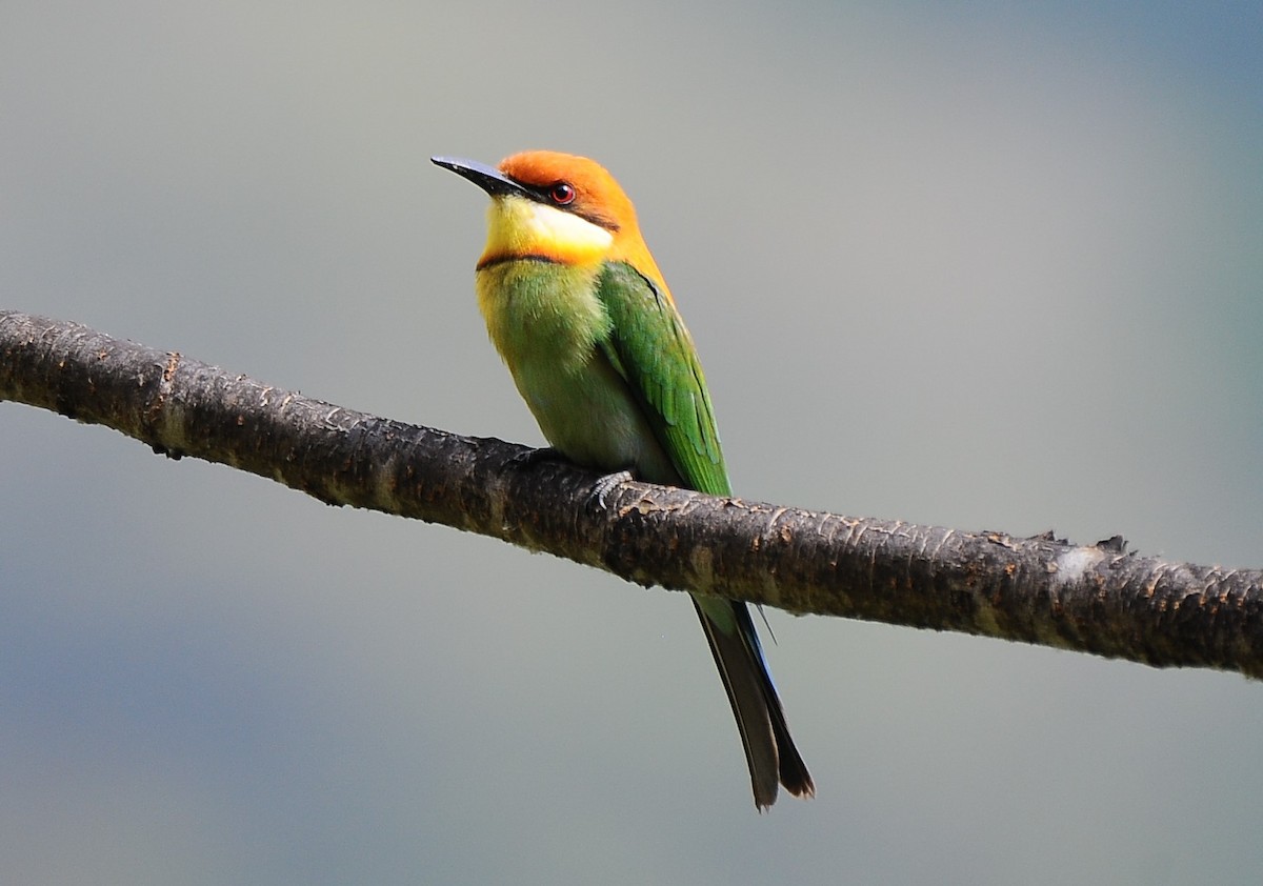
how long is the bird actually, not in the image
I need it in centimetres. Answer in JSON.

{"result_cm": 17.0}

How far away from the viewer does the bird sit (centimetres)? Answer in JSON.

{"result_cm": 47.5}

